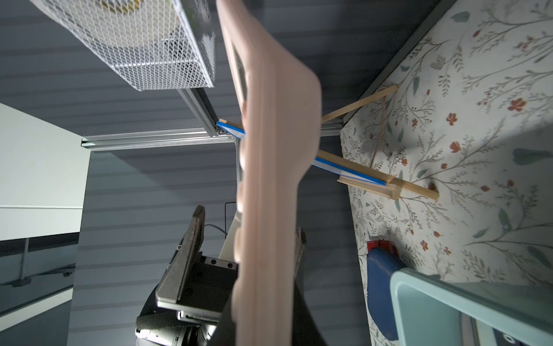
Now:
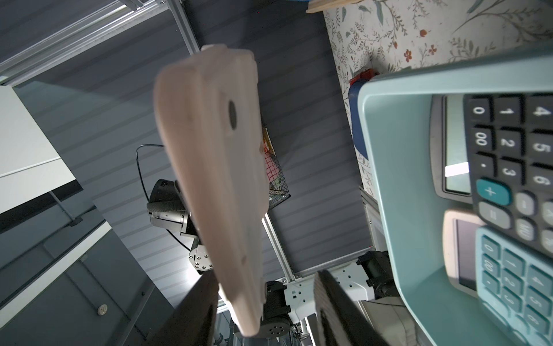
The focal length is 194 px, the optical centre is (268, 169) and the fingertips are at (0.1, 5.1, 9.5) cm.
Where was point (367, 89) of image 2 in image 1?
[402, 277]
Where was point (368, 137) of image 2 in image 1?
[400, 321]
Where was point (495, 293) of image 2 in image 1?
out of view
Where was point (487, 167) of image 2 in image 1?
out of view
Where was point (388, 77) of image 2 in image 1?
[425, 278]
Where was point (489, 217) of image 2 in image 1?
out of view
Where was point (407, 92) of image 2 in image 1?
[442, 300]
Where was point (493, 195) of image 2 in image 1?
out of view
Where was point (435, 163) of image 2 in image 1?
out of view
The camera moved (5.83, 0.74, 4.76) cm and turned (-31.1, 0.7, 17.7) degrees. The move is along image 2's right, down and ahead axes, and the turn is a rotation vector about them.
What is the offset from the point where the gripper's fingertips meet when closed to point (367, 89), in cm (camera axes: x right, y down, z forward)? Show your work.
Match in image 1: (402, 277)
Lens distortion: small, but non-square pixels can throw off triangulation
Depth by eye ≈ 17.6 cm
Right of the camera ≈ 9.1 cm
Down from the camera ≈ -6.8 cm
From the fingertips = (right, down, depth) - fingertips = (9.1, -6.8, 17.6) - (0.1, 5.1, 9.5) = (9.0, -11.9, 8.1) cm
Between the fingers? no
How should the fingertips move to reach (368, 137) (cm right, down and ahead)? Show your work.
Match in image 1: (400, 321)
Lens distortion: small
With the camera's turn undone = (400, 321) rotated by (31.1, -0.7, -17.7) degrees = (393, 158)
Shift in x = 393 - 368 = 25 px
Pixels from centre = 393 - 268 = 125 px
Depth = (focal length · move right - pixels from centre · move ahead) / shift = (194 · 5.83 - 125 · 4.76) / 25 = (1131.02 - 595) / 25 = 536.02 / 25 = 21.4 cm
Right of the camera ≈ 11.1 cm
Down from the camera ≈ -3.3 cm
From the fingertips = (right, down, depth) - fingertips = (11.1, -3.3, 21.4) - (0.1, 5.1, 9.5) = (11.0, -8.4, 11.9) cm
Between the fingers? no
